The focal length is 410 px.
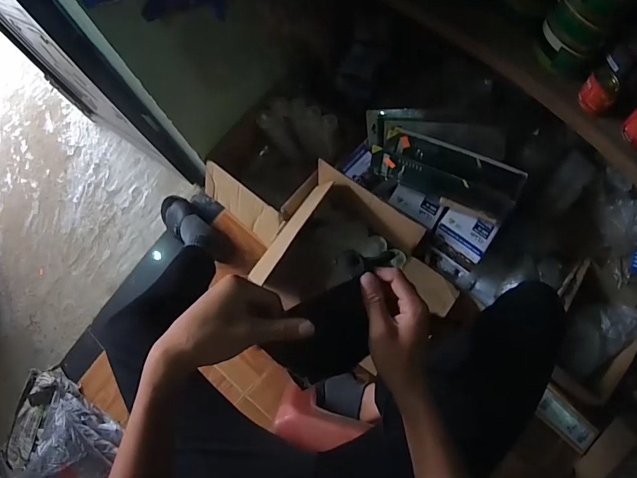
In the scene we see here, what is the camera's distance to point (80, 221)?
123.1 centimetres

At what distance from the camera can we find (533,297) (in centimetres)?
56.4

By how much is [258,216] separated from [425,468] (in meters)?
0.673

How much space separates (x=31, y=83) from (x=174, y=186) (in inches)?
41.26

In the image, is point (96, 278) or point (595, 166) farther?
point (96, 278)

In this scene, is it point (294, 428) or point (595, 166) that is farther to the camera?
point (595, 166)

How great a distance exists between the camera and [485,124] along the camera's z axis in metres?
0.817

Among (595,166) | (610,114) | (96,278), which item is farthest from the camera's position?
(96,278)

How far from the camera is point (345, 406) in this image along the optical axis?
744 mm

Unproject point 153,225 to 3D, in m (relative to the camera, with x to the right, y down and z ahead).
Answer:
(-0.507, -0.043, 1.190)

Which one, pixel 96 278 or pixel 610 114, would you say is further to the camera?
pixel 96 278

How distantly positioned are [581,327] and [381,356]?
27.50 inches

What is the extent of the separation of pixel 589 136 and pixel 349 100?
56.9cm

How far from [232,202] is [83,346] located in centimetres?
65.2

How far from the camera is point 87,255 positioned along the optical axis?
118.3 cm

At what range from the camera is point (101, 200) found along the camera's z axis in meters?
1.246

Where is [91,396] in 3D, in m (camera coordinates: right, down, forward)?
(-0.665, 0.463, 1.011)

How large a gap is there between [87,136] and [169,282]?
0.793 m

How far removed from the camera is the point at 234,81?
32.91 inches

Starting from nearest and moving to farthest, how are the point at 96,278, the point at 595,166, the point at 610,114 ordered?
the point at 610,114
the point at 595,166
the point at 96,278

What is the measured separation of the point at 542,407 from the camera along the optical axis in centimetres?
79.5

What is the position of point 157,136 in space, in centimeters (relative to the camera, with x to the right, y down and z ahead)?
(-38.7, -25.2, 92.0)

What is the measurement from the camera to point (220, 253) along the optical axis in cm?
105.5
